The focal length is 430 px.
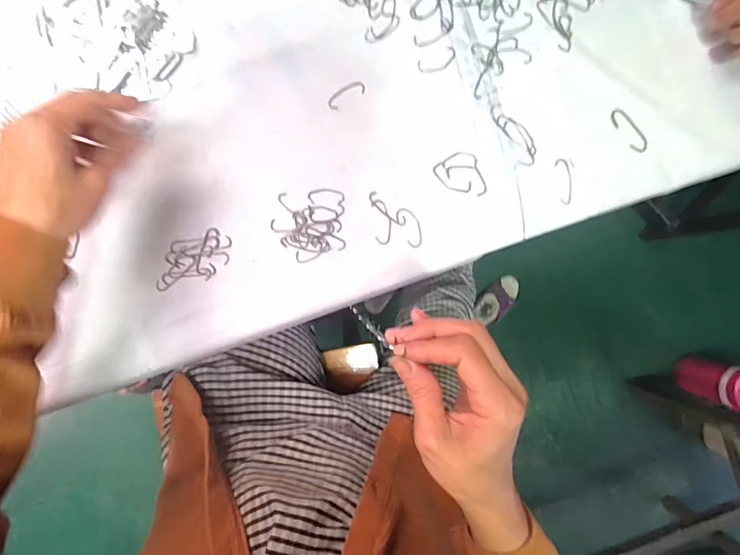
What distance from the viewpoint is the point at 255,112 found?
0.39m

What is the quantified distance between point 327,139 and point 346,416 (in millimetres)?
290

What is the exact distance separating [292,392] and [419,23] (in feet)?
1.27

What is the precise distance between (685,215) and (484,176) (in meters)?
1.10

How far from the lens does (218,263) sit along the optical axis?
0.39m

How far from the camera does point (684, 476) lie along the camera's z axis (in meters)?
1.23

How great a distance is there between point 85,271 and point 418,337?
11.90 inches

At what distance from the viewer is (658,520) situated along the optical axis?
1284mm

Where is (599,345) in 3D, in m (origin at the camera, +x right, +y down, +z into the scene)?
(0.675, 0.199, 1.266)

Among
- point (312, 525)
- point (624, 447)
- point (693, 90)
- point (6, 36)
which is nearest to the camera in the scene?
point (312, 525)

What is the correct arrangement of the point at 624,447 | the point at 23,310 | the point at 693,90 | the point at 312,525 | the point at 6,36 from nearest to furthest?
1. the point at 23,310
2. the point at 312,525
3. the point at 6,36
4. the point at 693,90
5. the point at 624,447

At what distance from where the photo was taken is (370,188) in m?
0.40

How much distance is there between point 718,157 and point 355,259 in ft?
1.23

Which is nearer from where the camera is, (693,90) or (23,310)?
(23,310)

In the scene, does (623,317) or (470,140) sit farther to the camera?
(623,317)

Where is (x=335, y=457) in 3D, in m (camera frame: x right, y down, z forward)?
(-0.033, 0.172, 0.412)

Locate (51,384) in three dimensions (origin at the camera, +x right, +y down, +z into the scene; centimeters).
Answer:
(-27.7, 9.3, 37.4)

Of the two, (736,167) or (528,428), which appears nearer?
(736,167)

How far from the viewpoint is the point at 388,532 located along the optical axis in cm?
34.7

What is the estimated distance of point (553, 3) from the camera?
41.3 cm

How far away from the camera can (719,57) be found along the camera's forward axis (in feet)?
1.40

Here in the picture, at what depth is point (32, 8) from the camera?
0.37 metres
